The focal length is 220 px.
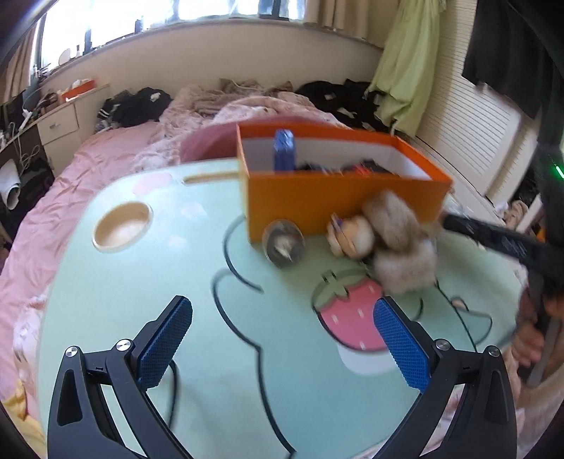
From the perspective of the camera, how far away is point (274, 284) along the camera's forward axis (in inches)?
6.37

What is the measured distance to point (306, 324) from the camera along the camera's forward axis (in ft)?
0.461

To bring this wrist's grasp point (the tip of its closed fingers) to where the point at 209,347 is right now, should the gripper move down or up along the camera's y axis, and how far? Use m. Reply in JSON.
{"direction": "down", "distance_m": 0.037}

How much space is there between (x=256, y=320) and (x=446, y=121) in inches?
46.76

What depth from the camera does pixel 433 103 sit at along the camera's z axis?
754 millimetres

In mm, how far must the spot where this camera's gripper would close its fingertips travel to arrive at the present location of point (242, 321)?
36

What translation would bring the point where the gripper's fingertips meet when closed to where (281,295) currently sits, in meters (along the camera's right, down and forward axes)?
(0.000, 0.009, 0.025)

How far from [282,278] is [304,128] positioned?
186 millimetres

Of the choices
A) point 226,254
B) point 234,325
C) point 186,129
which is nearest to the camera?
point 234,325

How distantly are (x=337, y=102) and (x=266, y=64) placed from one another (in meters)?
0.494

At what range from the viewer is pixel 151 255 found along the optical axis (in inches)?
6.56

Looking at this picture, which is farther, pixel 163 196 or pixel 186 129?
pixel 186 129

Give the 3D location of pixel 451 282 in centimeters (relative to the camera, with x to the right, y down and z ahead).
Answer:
(17.9, 4.8, 17.3)

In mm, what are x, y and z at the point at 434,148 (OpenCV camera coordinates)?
(789, -451, 847)

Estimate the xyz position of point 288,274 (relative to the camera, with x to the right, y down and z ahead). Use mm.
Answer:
(5, 30, 169)

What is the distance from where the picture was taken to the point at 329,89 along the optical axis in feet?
3.650

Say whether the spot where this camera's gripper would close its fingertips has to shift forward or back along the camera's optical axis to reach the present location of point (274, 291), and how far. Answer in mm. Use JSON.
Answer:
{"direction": "forward", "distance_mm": 27}

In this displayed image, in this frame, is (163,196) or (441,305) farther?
(163,196)

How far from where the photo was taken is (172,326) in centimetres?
8.5

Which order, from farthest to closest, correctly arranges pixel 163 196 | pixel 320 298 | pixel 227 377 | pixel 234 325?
1. pixel 163 196
2. pixel 320 298
3. pixel 234 325
4. pixel 227 377

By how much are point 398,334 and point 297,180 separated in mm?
117

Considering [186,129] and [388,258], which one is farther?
[186,129]

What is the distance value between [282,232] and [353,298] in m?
0.076

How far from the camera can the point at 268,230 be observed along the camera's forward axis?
0.167 meters

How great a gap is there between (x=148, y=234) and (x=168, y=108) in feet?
3.324

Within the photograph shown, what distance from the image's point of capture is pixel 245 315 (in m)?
0.141

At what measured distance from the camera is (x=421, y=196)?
19.3 centimetres
